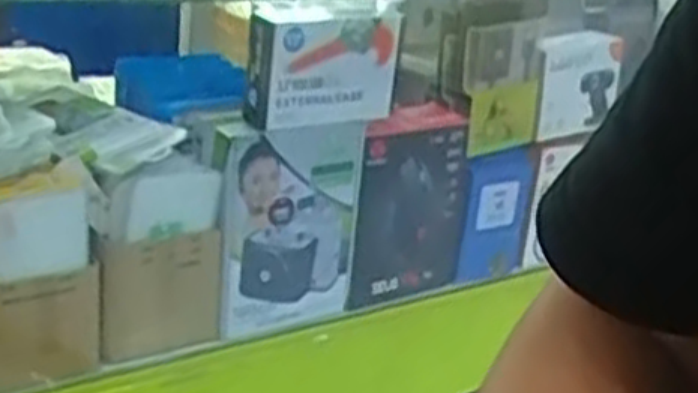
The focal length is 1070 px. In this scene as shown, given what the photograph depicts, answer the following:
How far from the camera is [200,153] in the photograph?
1014 mm

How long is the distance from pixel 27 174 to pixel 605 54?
72.0 cm

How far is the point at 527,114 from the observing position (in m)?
1.230

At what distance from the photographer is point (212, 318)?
1021mm

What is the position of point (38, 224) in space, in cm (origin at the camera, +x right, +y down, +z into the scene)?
(-26.2, 2.4, 90.8)

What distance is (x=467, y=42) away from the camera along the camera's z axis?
1168 millimetres

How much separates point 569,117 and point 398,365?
353mm

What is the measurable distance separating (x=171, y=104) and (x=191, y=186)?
0.511 ft

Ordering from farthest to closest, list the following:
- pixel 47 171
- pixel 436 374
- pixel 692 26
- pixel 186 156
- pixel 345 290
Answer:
pixel 436 374, pixel 345 290, pixel 186 156, pixel 47 171, pixel 692 26

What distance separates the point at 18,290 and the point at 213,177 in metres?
0.206

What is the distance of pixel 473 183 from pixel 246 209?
0.297m

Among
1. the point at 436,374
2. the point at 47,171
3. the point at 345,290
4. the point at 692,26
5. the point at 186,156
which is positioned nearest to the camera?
the point at 692,26

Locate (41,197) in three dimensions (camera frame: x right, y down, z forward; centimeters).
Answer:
(-25.3, 0.1, 88.6)

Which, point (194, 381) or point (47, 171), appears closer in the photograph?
point (47, 171)

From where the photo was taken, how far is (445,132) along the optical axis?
45.56 inches

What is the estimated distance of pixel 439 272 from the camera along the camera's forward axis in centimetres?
119.5

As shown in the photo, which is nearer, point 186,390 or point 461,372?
point 186,390

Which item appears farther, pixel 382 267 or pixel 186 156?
pixel 382 267

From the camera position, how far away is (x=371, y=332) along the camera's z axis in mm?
1155

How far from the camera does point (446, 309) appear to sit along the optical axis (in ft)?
3.983

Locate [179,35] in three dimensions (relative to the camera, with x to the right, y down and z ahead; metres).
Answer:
(-0.249, -0.237, 1.590)

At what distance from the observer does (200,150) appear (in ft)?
3.339

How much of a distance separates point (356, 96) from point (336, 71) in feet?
0.118
